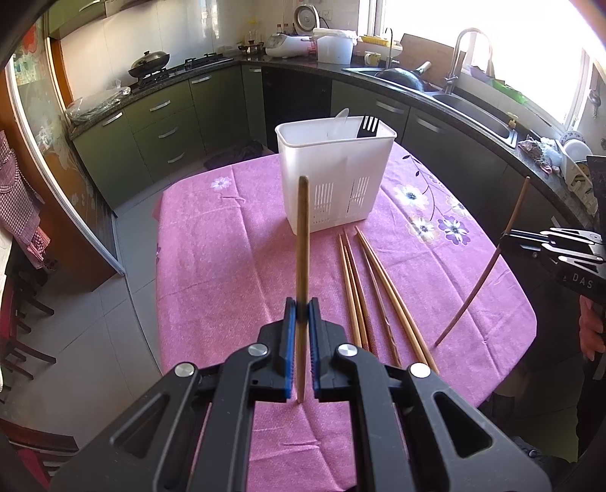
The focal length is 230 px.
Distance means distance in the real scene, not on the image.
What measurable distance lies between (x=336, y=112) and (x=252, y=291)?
99.9cm

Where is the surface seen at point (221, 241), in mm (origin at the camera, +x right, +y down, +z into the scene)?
(-124, -11, 351)

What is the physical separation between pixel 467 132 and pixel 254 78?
1349mm

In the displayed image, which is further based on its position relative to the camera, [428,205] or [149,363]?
[149,363]

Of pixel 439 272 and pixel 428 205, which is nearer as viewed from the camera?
pixel 439 272

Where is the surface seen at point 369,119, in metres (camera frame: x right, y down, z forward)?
(0.095, -0.177, 0.274)

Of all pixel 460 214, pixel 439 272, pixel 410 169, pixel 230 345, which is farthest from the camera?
pixel 410 169

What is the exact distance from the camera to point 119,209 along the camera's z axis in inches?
54.32

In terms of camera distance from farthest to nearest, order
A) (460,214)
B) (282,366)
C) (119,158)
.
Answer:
(119,158), (460,214), (282,366)

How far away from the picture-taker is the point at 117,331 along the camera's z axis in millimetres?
904

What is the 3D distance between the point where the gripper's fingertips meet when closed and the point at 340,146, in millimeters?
187

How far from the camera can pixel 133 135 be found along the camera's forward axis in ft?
3.621

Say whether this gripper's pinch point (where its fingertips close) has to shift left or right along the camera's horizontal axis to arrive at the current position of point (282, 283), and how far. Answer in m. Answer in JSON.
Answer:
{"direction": "left", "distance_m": 0.023}

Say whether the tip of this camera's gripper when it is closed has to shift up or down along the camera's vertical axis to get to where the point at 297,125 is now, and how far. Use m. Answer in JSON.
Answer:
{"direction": "up", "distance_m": 0.189}

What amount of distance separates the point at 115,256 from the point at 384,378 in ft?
5.016

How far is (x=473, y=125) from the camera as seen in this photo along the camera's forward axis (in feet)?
1.734

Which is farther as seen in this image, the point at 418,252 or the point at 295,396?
the point at 418,252

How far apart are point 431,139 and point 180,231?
32.81 inches

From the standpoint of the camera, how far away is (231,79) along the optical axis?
129.7 centimetres

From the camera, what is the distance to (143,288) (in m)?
1.067

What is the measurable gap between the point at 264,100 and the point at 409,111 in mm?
1039

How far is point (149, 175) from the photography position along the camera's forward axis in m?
1.403

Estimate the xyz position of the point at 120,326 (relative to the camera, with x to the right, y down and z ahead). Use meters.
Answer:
(-0.971, 0.421, 0.925)

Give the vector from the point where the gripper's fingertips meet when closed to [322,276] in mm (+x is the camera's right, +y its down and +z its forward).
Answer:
(31, 3, 185)

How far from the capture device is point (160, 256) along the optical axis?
333 millimetres

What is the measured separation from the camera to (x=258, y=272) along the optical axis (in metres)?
0.319

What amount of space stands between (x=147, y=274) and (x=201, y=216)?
3.399 ft
